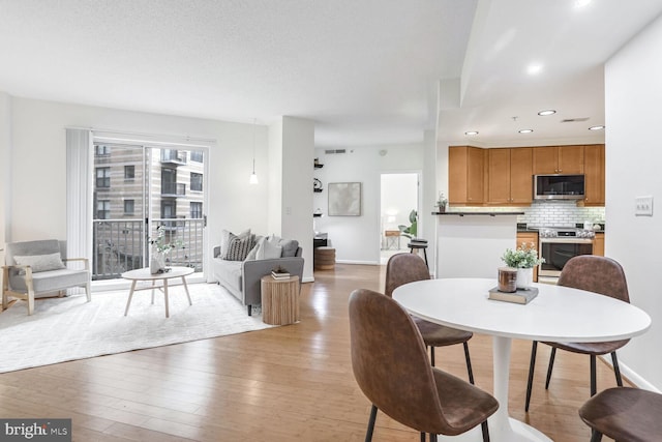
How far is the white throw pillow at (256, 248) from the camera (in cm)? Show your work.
Opposite edges: (263, 236), (250, 260)
Real span ≈ 34.5 cm
Span in the image = √((263 - 250)² + (260 - 236)²) = 27 px
Focal length ≈ 350 px
Depth = focal length · real span / span in the image = 350 · 34.5 / 27 = 447.2 cm
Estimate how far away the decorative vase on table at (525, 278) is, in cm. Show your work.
Opposite edges: (525, 267), (525, 289)
Real span ≈ 11.0 cm
Span in the image = 289 - 267 = 22 px
Depth = focal length · real span / span in the image = 350 · 11.0 / 22 = 175.0 cm
